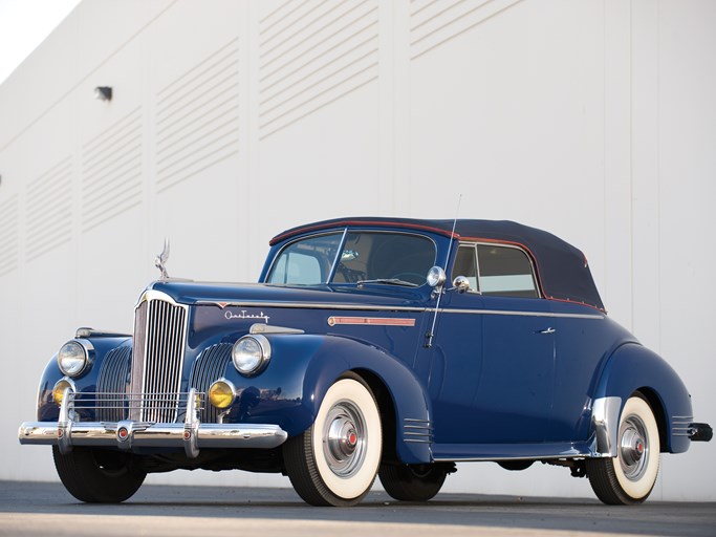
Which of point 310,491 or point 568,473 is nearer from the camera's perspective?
point 310,491

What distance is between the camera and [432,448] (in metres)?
12.8

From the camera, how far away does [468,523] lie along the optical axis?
9759 millimetres

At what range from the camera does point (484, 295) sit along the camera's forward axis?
45.9 feet

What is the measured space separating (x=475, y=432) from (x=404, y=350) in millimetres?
976

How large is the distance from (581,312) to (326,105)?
12.3 metres

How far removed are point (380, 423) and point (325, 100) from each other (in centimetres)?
1517

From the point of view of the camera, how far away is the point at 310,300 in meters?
12.7

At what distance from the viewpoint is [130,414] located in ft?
41.4

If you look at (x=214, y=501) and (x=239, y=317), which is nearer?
(x=239, y=317)

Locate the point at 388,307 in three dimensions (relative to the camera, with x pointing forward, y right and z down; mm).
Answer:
(12975, 187, 242)

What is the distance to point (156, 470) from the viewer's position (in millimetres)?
13424

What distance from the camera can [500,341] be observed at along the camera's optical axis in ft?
45.8

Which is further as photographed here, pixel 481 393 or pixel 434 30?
pixel 434 30

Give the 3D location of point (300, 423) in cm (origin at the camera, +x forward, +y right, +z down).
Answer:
(1133, -31, 83)

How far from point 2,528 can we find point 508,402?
567 cm

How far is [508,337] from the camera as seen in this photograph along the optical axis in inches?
553

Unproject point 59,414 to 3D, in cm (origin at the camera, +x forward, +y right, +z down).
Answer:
(1316, -186, 91)

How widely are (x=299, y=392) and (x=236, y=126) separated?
782 inches

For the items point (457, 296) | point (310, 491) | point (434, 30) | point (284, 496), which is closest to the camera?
point (310, 491)

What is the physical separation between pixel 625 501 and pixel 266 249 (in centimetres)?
1418

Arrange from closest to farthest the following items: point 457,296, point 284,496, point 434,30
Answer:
point 457,296 → point 284,496 → point 434,30

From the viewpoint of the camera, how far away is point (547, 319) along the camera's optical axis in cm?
1456
